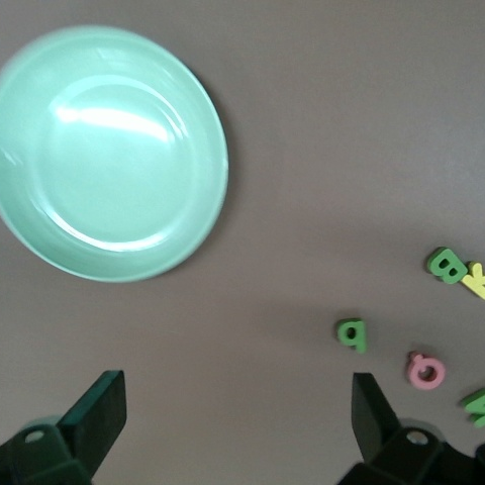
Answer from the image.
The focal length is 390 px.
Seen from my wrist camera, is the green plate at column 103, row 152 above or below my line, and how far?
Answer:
Offset is 13 centimeters up.
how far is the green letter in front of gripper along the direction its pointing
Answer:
It's 20 centimeters.
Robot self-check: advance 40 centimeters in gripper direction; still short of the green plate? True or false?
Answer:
false
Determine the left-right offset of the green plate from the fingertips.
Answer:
It's 13 centimeters to the left.
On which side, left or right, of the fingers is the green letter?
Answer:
Right, as far as I can tell.
